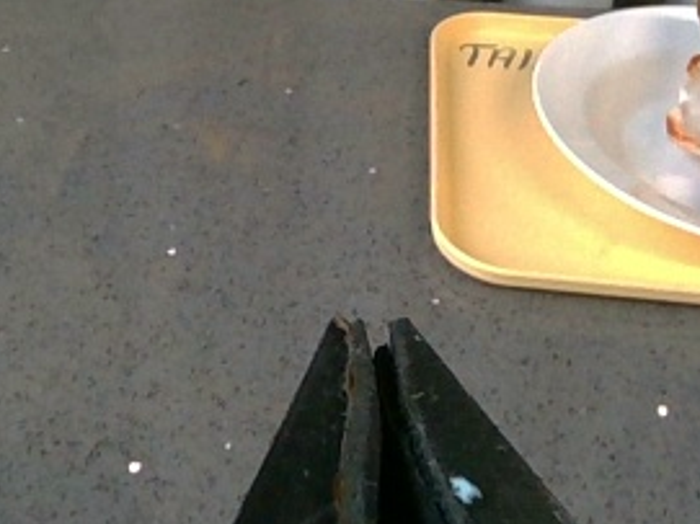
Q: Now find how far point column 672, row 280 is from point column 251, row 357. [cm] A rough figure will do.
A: 18 cm
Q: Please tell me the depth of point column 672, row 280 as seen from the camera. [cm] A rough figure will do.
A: 45 cm
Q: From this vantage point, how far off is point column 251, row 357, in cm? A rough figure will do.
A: 41 cm
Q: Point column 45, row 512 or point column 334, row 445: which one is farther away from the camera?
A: point column 45, row 512
